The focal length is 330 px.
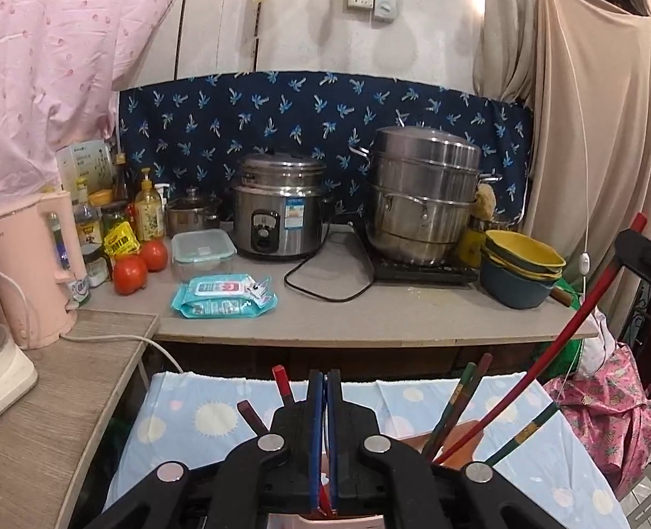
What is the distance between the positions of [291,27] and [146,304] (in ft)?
3.243

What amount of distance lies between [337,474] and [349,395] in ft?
1.404

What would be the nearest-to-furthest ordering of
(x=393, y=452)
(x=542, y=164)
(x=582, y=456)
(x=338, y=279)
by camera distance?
(x=393, y=452), (x=582, y=456), (x=338, y=279), (x=542, y=164)

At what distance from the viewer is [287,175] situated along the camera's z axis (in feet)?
2.499

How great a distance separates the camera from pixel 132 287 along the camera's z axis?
2.050 ft

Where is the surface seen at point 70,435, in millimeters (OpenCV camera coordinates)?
(-317, 202, 268)

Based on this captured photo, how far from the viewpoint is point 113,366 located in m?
0.395

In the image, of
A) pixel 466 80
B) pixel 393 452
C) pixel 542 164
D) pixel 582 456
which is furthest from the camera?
pixel 466 80

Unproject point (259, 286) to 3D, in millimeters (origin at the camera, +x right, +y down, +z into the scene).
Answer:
(-137, 44, 662)

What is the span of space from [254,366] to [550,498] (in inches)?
22.17

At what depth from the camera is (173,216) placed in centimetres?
90.2

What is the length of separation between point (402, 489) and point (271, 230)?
0.750 m

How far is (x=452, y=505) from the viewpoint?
0.057 meters

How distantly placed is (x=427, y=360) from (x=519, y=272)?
30.8 centimetres

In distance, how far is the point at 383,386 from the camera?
1.609 feet

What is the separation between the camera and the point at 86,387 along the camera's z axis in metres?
0.346

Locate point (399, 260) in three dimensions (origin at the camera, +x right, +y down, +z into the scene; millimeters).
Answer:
(182, -11, 792)

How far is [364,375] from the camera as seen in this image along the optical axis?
26.37 inches

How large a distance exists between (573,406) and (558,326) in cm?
31.5

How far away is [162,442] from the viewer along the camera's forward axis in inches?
13.13

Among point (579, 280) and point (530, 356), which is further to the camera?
point (579, 280)

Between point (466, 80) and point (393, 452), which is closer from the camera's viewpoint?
point (393, 452)

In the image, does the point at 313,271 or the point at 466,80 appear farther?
the point at 466,80
